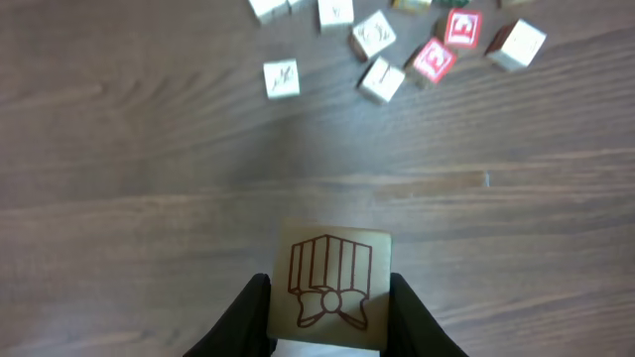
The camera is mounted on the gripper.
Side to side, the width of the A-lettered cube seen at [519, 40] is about 0.04 metres.
